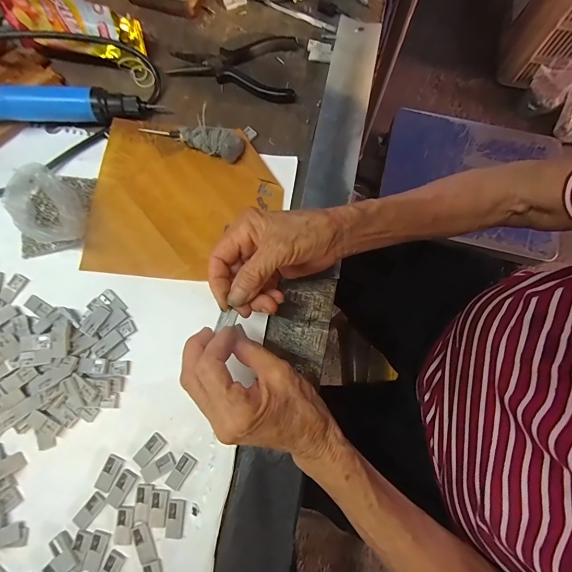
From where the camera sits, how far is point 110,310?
0.320 m

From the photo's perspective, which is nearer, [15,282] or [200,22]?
[15,282]

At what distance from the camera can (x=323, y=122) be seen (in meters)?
0.374

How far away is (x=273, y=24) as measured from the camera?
43.0 centimetres

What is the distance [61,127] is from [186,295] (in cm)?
25.5

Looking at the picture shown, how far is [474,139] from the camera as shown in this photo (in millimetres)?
1008

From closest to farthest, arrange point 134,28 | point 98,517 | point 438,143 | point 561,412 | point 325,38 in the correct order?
point 561,412, point 98,517, point 134,28, point 325,38, point 438,143

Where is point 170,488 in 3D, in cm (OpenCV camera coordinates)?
(-9.8, 17.3, 28.3)

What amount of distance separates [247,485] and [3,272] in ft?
1.028

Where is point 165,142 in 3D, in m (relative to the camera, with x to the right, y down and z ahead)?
(-0.135, -0.161, 0.371)

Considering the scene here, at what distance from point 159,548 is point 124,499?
0.049 metres

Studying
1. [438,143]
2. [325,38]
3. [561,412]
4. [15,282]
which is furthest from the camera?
[438,143]

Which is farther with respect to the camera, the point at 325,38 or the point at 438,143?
the point at 438,143

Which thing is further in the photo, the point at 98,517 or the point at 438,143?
the point at 438,143

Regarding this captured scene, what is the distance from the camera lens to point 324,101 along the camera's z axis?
37.8 centimetres

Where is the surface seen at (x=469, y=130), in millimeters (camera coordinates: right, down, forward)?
(563, -476, 1018)

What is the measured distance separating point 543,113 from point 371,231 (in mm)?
1298

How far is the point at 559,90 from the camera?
1.115m

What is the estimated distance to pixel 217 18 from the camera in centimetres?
42.7

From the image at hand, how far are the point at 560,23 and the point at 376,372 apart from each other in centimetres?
120.8

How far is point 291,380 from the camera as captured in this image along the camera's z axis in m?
0.231

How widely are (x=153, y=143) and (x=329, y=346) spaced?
0.753m

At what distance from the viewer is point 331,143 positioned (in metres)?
0.370
